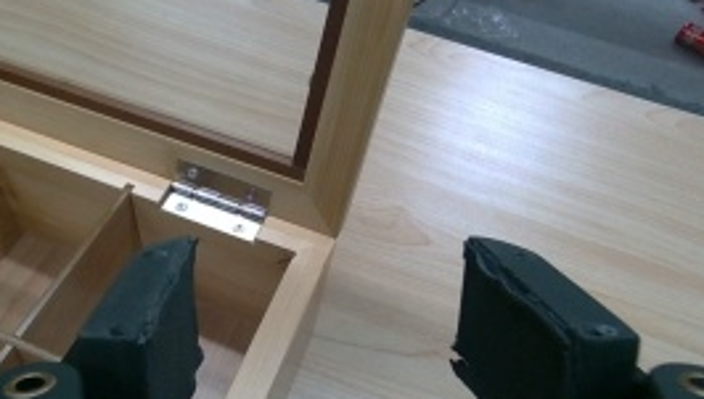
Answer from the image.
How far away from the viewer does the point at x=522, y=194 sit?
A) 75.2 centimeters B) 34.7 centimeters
B) 34.7 centimeters
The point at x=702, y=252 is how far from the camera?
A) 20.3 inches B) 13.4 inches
B) 13.4 inches
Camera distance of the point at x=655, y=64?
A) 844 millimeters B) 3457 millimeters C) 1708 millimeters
C) 1708 millimeters
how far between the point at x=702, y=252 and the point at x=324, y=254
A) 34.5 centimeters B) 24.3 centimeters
B) 24.3 centimeters
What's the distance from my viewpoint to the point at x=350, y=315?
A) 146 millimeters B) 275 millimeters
B) 275 millimeters
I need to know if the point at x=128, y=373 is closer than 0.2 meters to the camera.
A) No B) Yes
B) Yes
